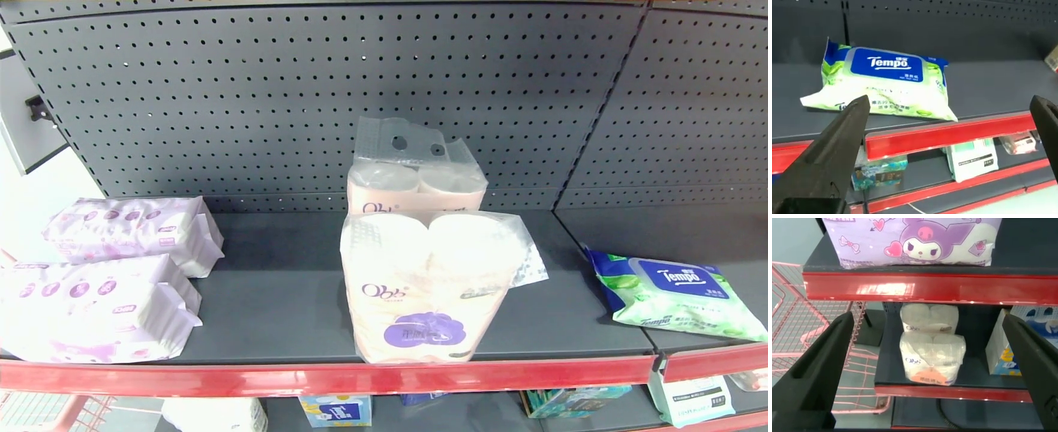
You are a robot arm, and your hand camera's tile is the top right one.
### what is distance of the wet wipes pack located at (888,81) to the camera
A rough figure will do. Use a full sentence.
From the lens, the wet wipes pack located at (888,81) is about 28 cm away.

### i need the depth for pixel (934,63)
A rough figure will do. Use a full sentence.
Pixel (934,63) lies at roughly 34 cm from the camera.

### Which is the more distant of pixel (772,192) and pixel (904,135)? Use a full sentence.
Of pixel (772,192) and pixel (904,135), the one with the larger depth is pixel (904,135).

### Of pixel (830,46) and pixel (882,168), which sits deeper in the scene? Use a full sentence.
In this photo, of pixel (830,46) and pixel (882,168), the more distant one is pixel (882,168).

### How far off is the wet wipes pack located at (888,81) from pixel (882,168)? A rough figure will do. Use a full sentence.
The estimated distance from the wet wipes pack located at (888,81) to pixel (882,168) is 31 cm.

### What's nearer the camera in this picture, pixel (1004,38) or pixel (957,101)? Use a full sentence.
Depth-wise, of pixel (1004,38) and pixel (957,101), the nearer is pixel (957,101).

